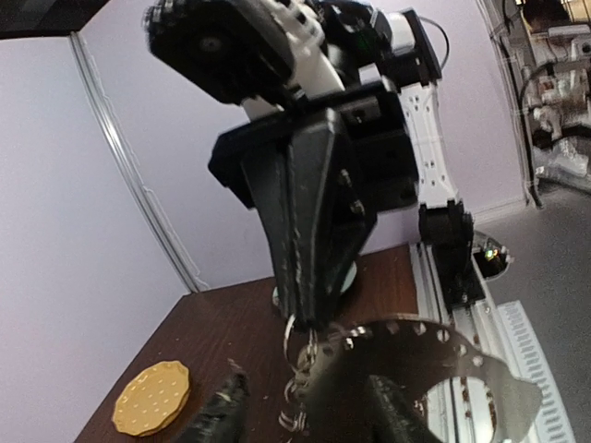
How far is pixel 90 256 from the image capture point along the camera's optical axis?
0.666 m

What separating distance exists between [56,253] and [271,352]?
1.809 ft

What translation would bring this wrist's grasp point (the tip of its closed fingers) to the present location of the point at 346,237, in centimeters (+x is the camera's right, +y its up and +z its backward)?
(1.9, 4.9, -5.2)

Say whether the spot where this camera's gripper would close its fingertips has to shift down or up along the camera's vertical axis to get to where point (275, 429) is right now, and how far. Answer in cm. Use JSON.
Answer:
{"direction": "down", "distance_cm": 23.0}

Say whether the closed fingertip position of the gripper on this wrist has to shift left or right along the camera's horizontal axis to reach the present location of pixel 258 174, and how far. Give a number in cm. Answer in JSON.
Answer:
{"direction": "left", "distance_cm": 2.1}

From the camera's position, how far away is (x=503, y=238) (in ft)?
1.780

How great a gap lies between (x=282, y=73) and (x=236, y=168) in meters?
0.058

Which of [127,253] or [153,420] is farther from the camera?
[127,253]

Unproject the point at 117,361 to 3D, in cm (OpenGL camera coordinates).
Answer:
(-47.3, -33.1, -64.2)

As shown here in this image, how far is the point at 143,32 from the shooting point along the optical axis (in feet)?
2.106

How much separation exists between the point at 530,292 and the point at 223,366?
1.849 feet

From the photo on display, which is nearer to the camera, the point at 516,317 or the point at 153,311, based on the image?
the point at 516,317

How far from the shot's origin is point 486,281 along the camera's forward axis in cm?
47.0

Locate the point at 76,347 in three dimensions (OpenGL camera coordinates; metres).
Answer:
(-0.529, -0.271, -0.551)

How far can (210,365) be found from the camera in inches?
22.15

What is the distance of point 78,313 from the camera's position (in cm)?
58.8

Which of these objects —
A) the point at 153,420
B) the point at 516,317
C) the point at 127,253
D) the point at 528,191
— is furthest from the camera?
the point at 127,253

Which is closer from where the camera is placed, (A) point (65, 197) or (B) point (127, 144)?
(A) point (65, 197)

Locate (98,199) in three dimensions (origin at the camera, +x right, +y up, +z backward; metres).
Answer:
(-0.568, 0.084, -0.725)

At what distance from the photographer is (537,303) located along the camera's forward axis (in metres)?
0.370

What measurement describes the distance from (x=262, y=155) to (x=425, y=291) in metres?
0.482

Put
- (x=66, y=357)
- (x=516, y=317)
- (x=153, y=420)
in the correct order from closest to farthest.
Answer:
(x=516, y=317), (x=153, y=420), (x=66, y=357)

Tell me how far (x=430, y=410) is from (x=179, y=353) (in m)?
0.552

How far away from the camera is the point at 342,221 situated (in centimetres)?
14.8

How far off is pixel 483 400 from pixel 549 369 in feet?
0.310

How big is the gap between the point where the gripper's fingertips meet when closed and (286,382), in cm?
41.2

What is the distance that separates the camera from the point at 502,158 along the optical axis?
60.3cm
